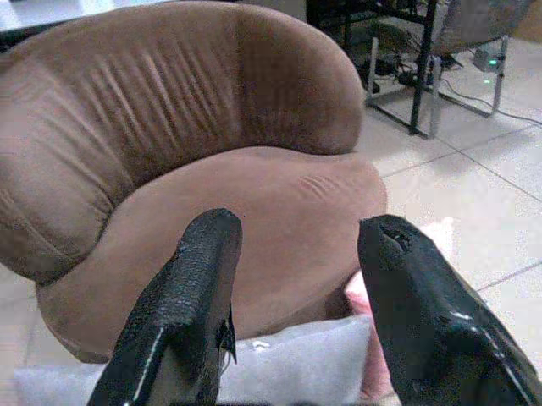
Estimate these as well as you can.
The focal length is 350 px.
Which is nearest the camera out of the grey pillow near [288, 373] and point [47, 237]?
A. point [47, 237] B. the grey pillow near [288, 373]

B

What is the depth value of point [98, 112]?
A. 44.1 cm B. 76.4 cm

B

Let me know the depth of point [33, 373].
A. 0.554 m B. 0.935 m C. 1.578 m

A

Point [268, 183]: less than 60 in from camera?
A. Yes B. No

A

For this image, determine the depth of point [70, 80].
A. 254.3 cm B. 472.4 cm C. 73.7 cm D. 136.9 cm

C

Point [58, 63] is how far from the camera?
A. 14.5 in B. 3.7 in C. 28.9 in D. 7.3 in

C

